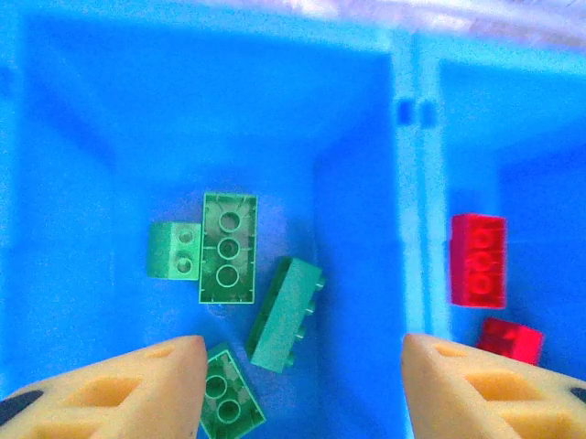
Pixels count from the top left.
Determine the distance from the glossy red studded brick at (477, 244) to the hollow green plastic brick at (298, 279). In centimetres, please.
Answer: Approx. 13.5cm.
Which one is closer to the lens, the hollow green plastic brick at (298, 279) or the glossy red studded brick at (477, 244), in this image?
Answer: The hollow green plastic brick.
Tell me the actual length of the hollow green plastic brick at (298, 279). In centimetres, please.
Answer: Approx. 6.3cm.
